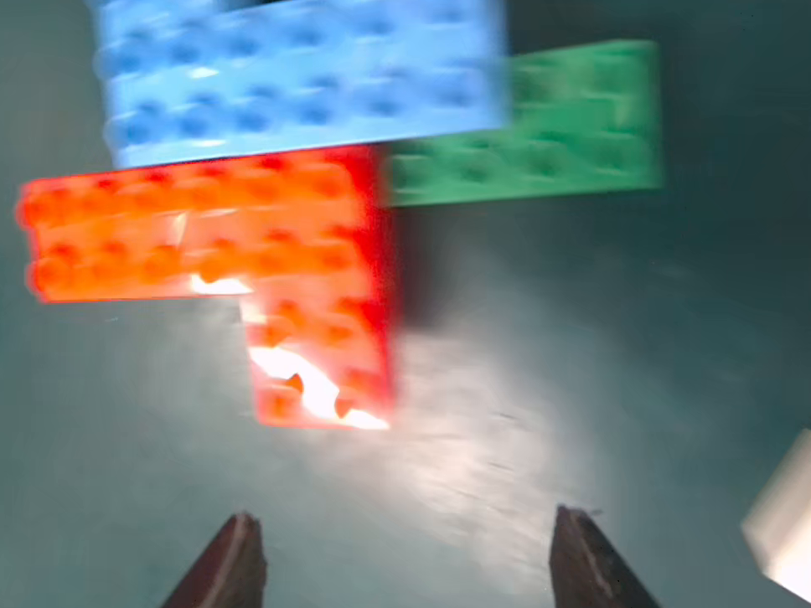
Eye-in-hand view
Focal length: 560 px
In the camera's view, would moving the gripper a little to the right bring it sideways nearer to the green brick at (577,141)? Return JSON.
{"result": "yes"}
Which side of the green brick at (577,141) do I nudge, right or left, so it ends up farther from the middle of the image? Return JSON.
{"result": "left"}
